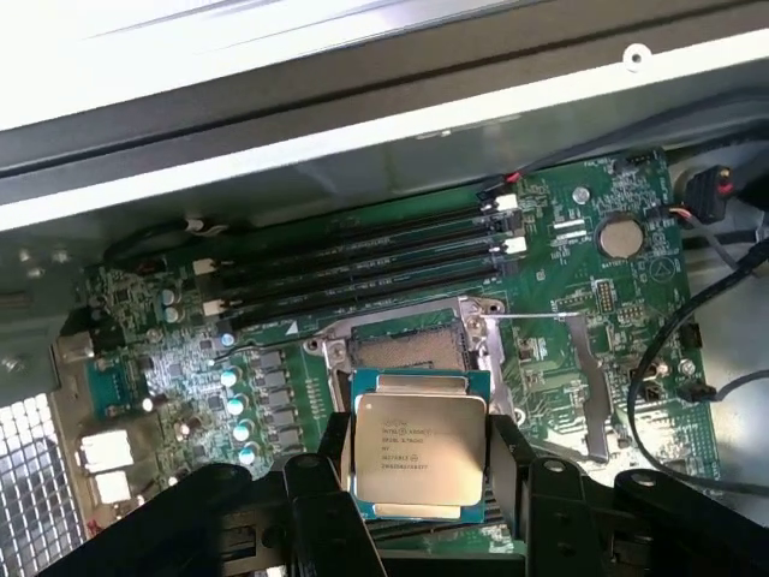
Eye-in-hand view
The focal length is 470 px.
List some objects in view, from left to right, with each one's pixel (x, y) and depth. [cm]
black cable: [119, 249]; 19.7 cm
green motherboard: [219, 333]; 24.9 cm
metal CPU socket: [419, 440]; 14.3 cm
black cable connector: [660, 212]; 22.3 cm
black cable: [690, 218]; 20.7 cm
black cable connector: [698, 391]; 22.6 cm
black cable connector: [707, 194]; 20.5 cm
black cable: [729, 387]; 19.7 cm
black cable: [737, 237]; 24.9 cm
black cable: [750, 132]; 23.6 cm
black cable: [758, 254]; 19.7 cm

